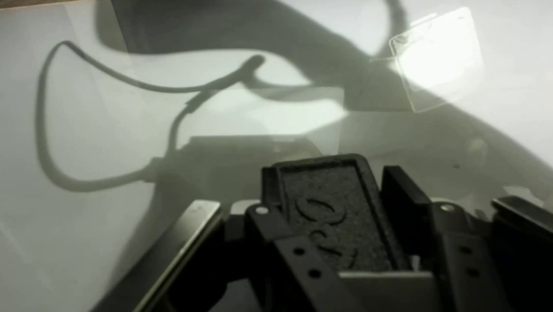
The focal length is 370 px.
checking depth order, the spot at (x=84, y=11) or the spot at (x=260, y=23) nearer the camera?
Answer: spot at (x=260, y=23)
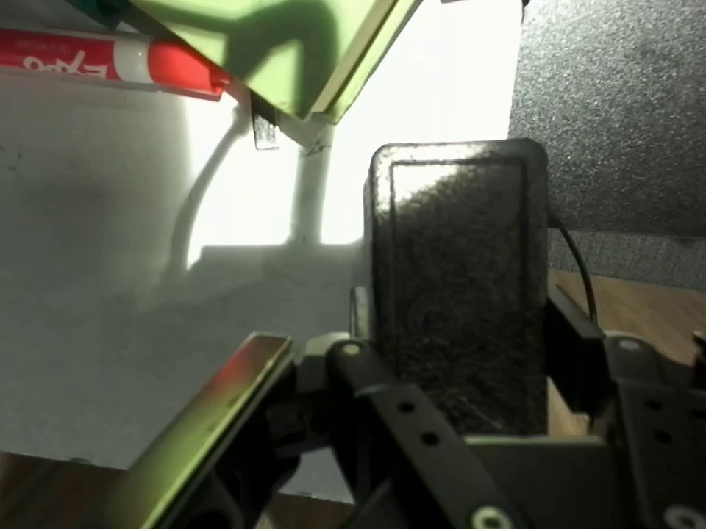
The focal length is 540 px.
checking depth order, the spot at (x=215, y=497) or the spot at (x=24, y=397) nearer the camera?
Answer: spot at (x=215, y=497)
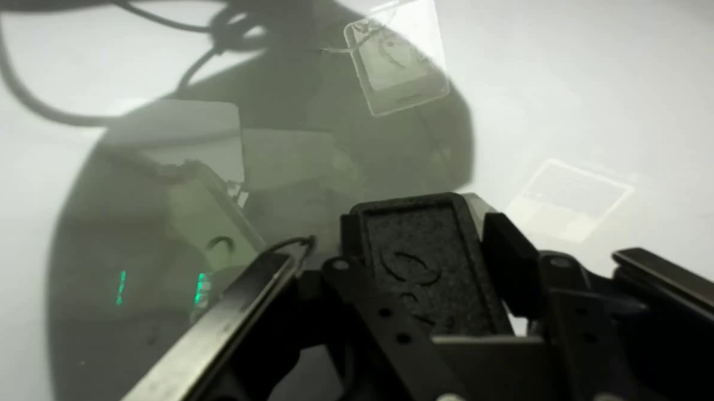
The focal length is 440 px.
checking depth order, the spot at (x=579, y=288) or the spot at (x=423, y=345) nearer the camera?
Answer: spot at (x=423, y=345)
